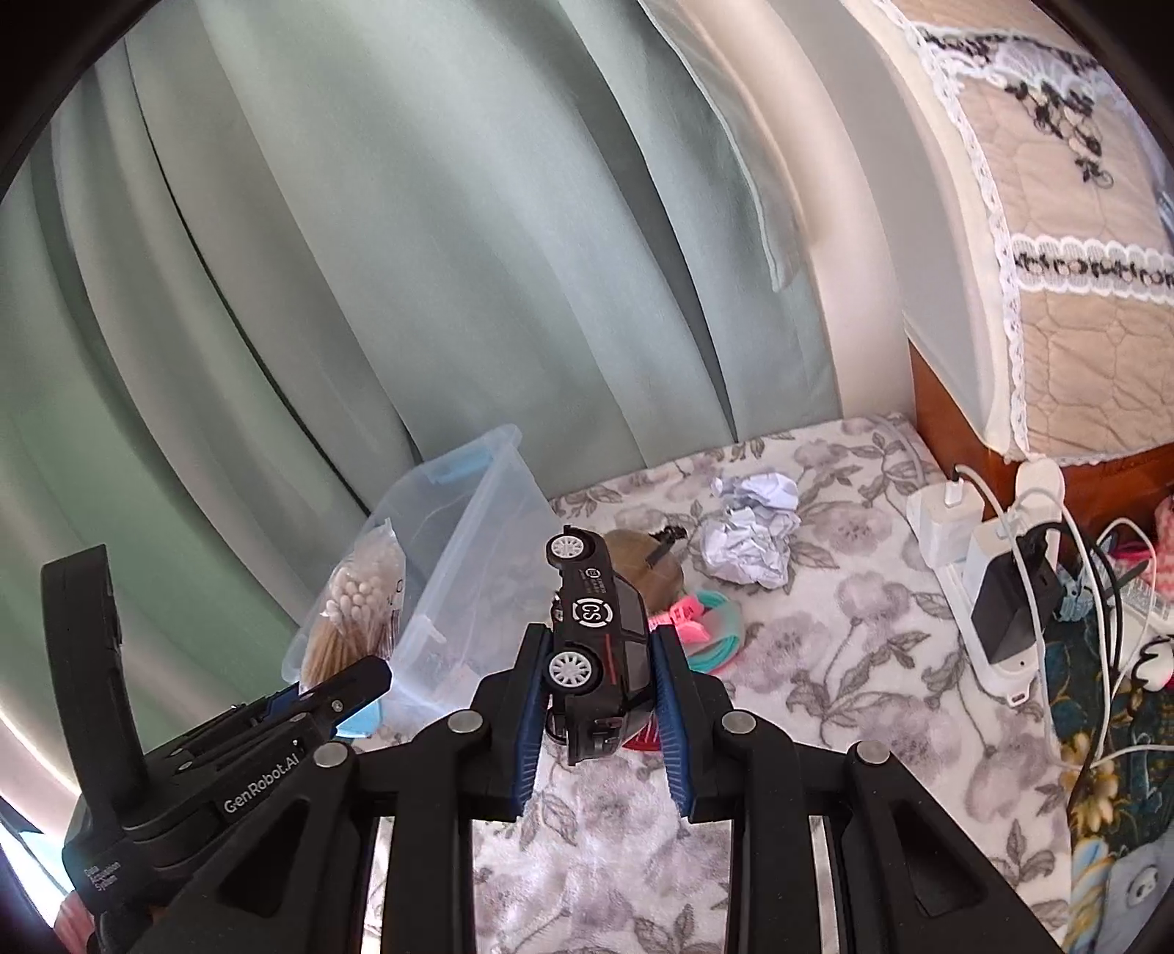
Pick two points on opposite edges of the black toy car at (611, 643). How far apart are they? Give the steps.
Real size ≈ 2.5 cm
Opposite edges: (552, 645), (649, 643)
Apparent size = √((649 − 552)² + (645 − 643)²) = 97 px
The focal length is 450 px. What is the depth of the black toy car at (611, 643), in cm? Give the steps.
Depth = focal length × real size ÷ apparent size = 450 × 2.5 ÷ 97 = 11.6 cm
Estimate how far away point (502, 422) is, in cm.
49.9
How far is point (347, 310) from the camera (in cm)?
38.6
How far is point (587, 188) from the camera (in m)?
0.299
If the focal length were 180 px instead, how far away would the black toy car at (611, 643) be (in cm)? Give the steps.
Depth = focal length × real size ÷ apparent size = 180 × 2.5 ÷ 97 = 4.6 cm
